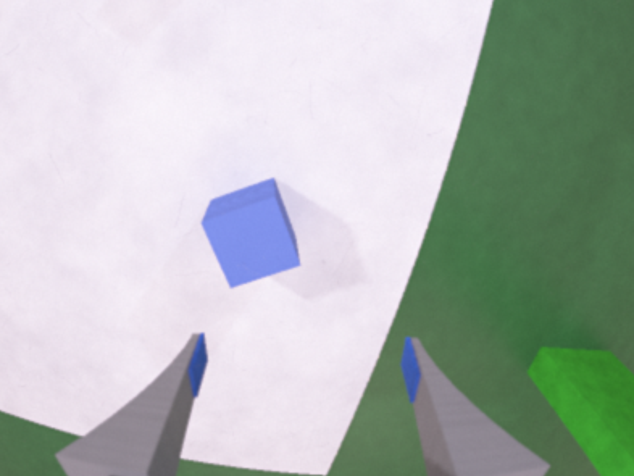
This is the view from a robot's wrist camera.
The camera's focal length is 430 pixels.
the block at pixel (250, 233) distance from lens: 23.8 cm.
estimated depth of the spot at (454, 341): 119.3 cm.
the spot at (465, 381) vs the spot at (475, 179) closest: The spot at (475, 179).
the spot at (34, 2) camera range: 20.7 cm.
